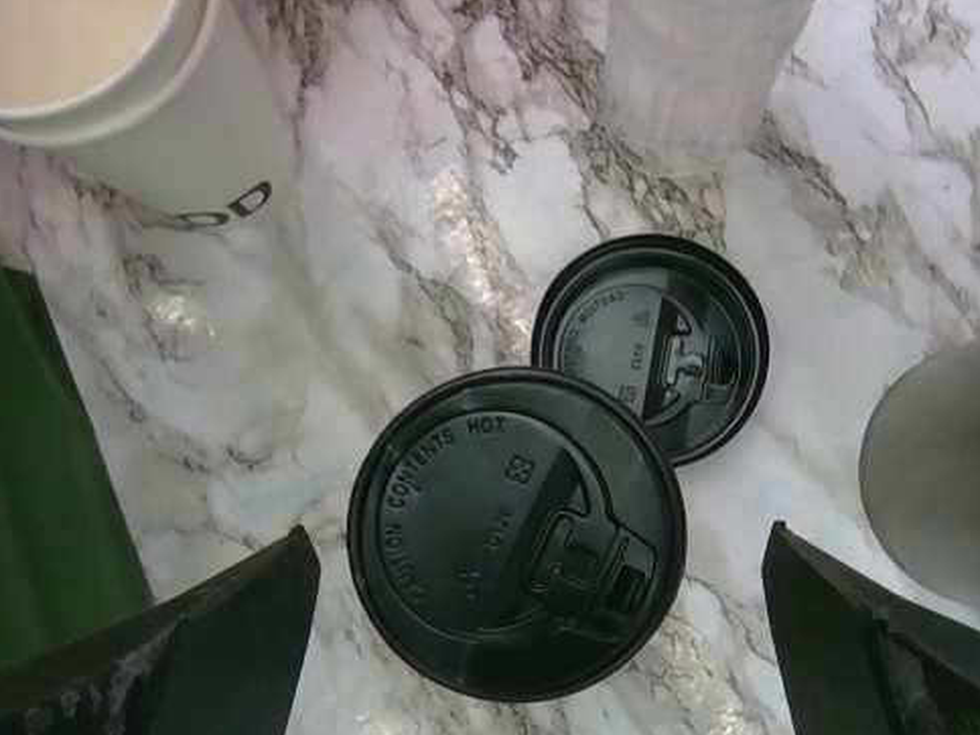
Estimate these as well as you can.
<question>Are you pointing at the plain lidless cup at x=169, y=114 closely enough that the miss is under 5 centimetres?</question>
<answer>No</answer>
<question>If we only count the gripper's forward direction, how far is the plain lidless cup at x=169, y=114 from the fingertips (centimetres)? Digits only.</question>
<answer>14.4</answer>
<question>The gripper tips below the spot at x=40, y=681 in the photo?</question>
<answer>No</answer>
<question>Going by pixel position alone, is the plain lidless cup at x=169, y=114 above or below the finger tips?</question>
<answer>Above</answer>
